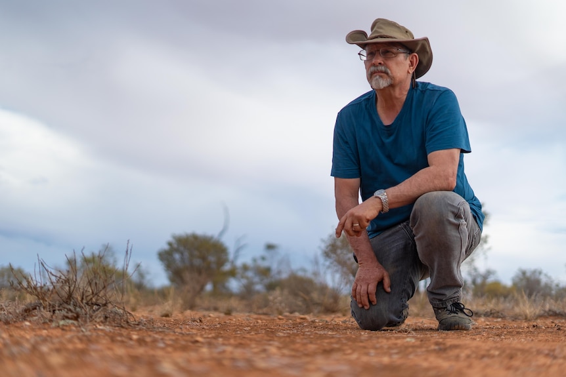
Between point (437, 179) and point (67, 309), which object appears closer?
point (67, 309)

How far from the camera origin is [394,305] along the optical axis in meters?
4.27

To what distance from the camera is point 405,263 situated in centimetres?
436

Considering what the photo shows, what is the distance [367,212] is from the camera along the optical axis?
12.3 feet

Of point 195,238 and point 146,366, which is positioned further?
point 195,238

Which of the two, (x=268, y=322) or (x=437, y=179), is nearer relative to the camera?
(x=437, y=179)

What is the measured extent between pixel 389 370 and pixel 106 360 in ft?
3.13

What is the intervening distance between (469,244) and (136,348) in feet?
9.61

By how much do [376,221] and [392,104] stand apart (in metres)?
0.93

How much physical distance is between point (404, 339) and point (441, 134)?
177 centimetres

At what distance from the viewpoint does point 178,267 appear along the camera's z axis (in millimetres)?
16359

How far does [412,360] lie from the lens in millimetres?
2168

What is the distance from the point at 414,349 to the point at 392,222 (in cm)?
207

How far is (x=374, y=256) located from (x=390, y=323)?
0.51 meters

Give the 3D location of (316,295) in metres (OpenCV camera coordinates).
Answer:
(0.49, 1.59, 8.52)

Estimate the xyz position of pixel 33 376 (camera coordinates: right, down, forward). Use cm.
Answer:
(-75, 56, 171)

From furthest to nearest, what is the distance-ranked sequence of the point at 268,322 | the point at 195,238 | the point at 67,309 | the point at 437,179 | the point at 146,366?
the point at 195,238
the point at 268,322
the point at 437,179
the point at 67,309
the point at 146,366

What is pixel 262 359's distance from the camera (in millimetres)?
1997

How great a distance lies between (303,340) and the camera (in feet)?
8.75

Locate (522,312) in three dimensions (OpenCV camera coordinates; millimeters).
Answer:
(2815, 1460, 6730)

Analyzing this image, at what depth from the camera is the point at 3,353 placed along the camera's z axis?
2.03 m

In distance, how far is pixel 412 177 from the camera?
395 centimetres

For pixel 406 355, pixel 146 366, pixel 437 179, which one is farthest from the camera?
pixel 437 179
